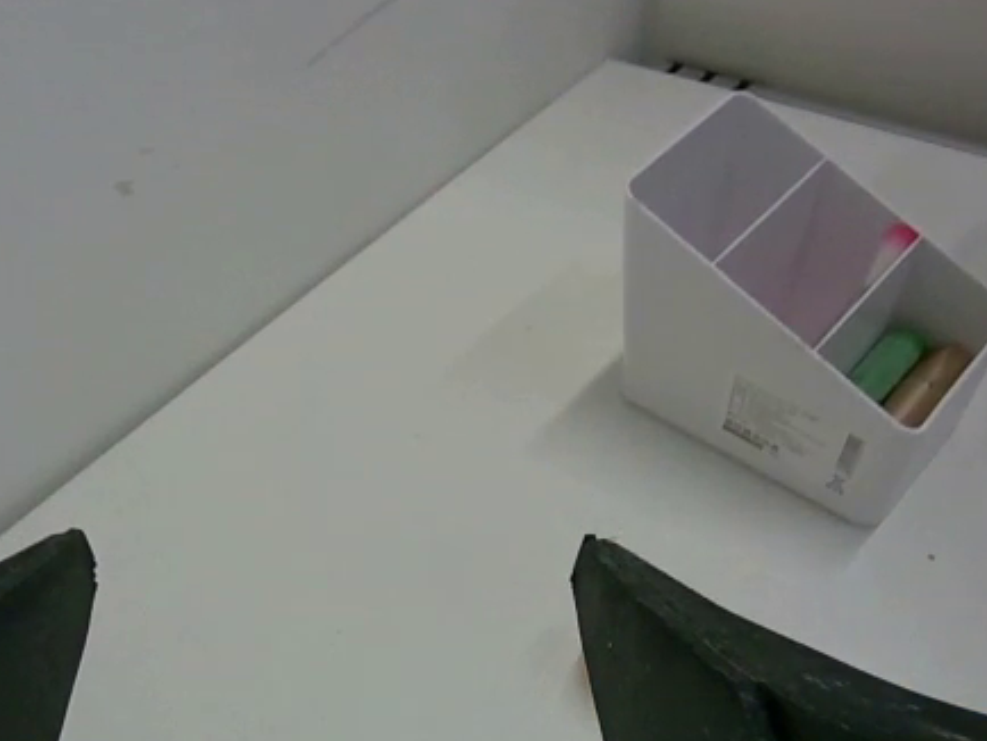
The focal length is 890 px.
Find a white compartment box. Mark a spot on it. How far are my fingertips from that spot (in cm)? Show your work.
Where the fingertips would meet: pixel (331, 555), depth ≈ 14.9 cm
White compartment box: pixel (806, 296), depth ≈ 46.4 cm
Ahead = object depth - fingertip depth = 46.4 - 14.9 = 31.5 cm
Right of the fingertips ≈ 23.4 cm
Down from the fingertips ≈ -9.6 cm
Total distance = √(ahead² + right² + down²) = √(31.5² + 23.4² + (-9.6)²) = 40.4 cm
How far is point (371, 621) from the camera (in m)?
0.425
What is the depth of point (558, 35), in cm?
65.4
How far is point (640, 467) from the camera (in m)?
0.455
